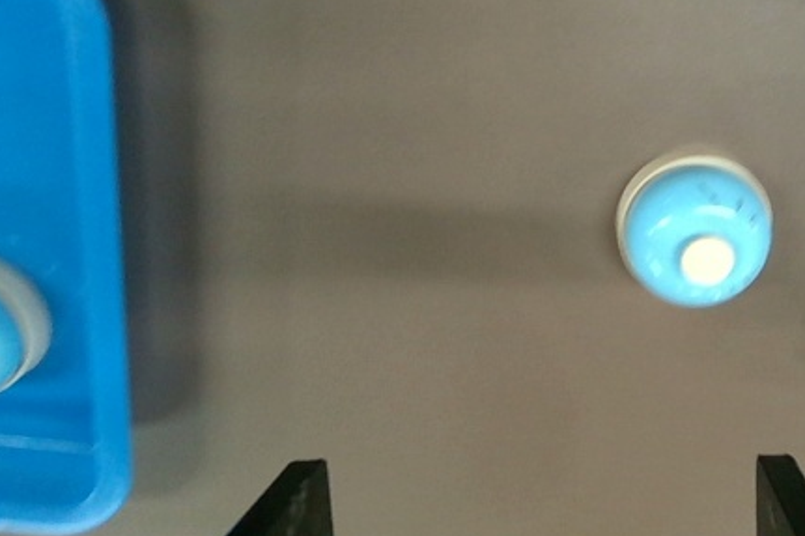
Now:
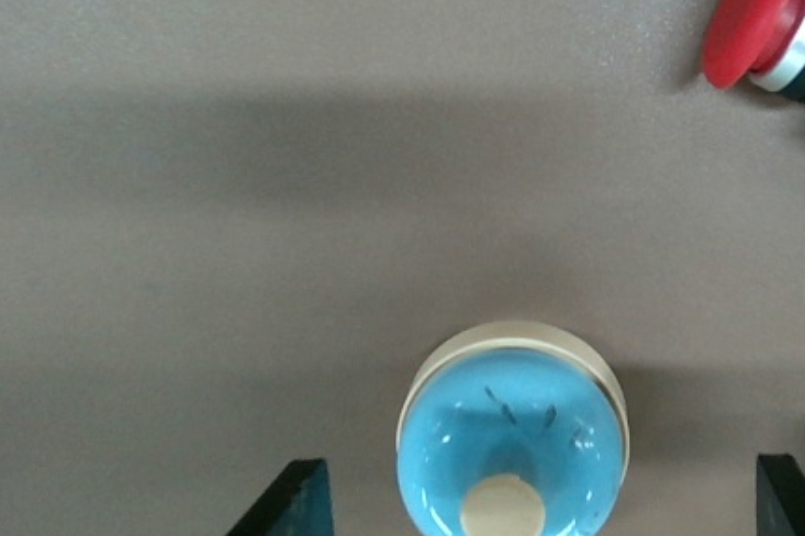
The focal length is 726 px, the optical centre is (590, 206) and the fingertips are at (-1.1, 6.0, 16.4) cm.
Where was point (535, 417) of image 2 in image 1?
[729, 205]
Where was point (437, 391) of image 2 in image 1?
[665, 185]
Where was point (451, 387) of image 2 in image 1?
[675, 183]
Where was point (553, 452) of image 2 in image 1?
[739, 228]
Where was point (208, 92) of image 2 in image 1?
out of view
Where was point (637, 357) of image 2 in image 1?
[777, 179]
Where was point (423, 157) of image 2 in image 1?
[656, 34]
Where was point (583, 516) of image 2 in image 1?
[751, 269]
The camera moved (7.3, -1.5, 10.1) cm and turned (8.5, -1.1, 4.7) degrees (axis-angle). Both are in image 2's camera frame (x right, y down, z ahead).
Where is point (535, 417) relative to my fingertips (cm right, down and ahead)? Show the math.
Same point in image 1: (729, 205)
Lens distortion: small
Without the rotation = (729, 205) rotated by (-8.5, 1.1, -4.7) degrees = (749, 301)
Disparity in x = 749 - 535 = 214 px
Pixels from centre = 749 - 590 = 159 px
Depth = (focal length * move right - pixels from centre * move ahead) / disparity = (726 * 7.3 - 159 * 10.1) / 214 = (5299.8 - 1605.9) / 214 = 3693.9 / 214 = 17.3 cm
Right of the camera = (x - centre x) * depth / focal length = (535 - 590) * 17.3 / 726 = -1.3 cm
Down from the camera = (y - centre y) * depth / focal length = (417 - 206) * 17.3 / 726 = 5.0 cm
Offset = (right, down, depth) - fingertips = (-1.3, 5.0, 17.3) - (-1.1, 6.0, 16.4) = (-0.2, -1.0, 0.9) cm
Would closing now pinch that exact spot? maybe
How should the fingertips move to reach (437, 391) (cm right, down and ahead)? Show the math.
Same point in image 1: (665, 185)
Lens distortion: small
Without the rotation = (665, 185) rotated by (-8.5, 1.1, -4.7) degrees = (682, 286)
Disparity in x = 682 - 437 = 245 px
Pixels from centre = 682 - 590 = 92 px
Depth = (focal length * move right - pixels from centre * move ahead) / disparity = (726 * 7.3 - 92 * 10.1) / 245 = (5299.8 - 929.2) / 245 = 4370.6 / 245 = 17.8 cm
Right of the camera = (x - centre x) * depth / focal length = (437 - 590) * 17.8 / 726 = -3.8 cm
Down from the camera = (y - centre y) * depth / focal length = (391 - 206) * 17.8 / 726 = 4.5 cm
Offset = (right, down, depth) - fingertips = (-3.8, 4.5, 17.8) - (-1.1, 6.0, 16.4) = (-2.7, -1.5, 1.4) cm
Would closing now pinch that exact spot? no
